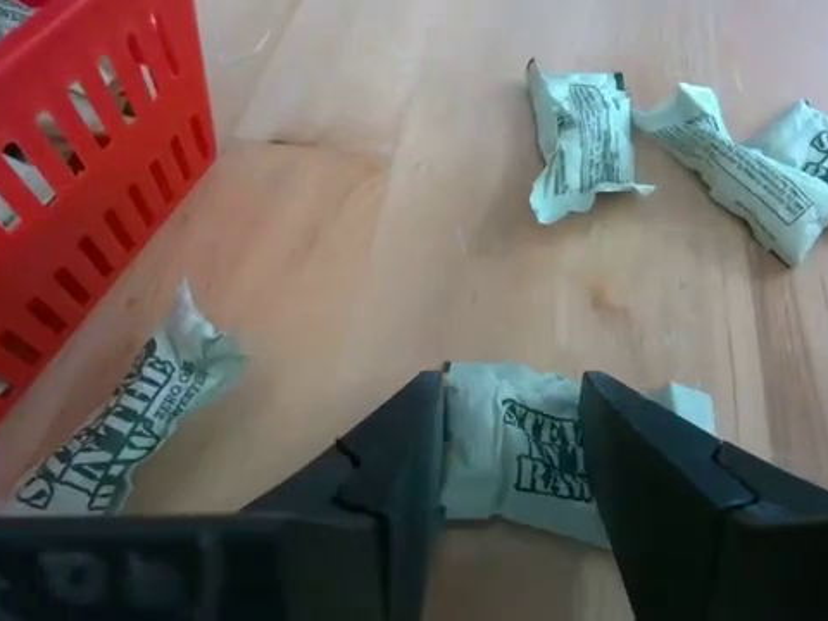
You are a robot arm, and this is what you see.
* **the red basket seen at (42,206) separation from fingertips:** 0.09 m
